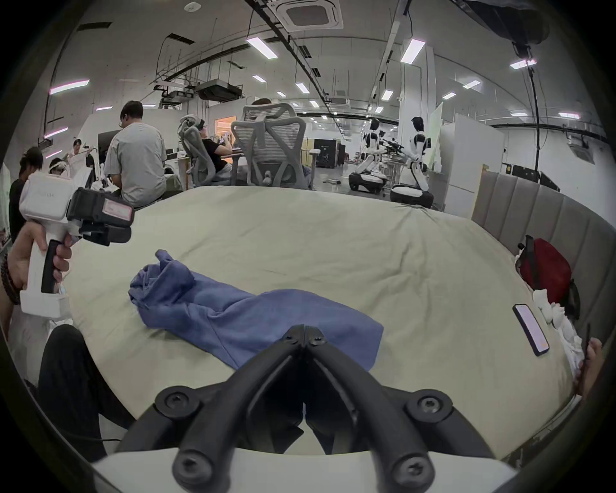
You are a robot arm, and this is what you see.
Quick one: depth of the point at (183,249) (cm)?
41.3 cm

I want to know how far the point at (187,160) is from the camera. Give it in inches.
78.0 in

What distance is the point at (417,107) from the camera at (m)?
3.747 m

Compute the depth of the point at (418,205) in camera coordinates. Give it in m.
2.438 m

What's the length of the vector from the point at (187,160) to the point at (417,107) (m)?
6.038 m

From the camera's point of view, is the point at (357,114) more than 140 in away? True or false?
true

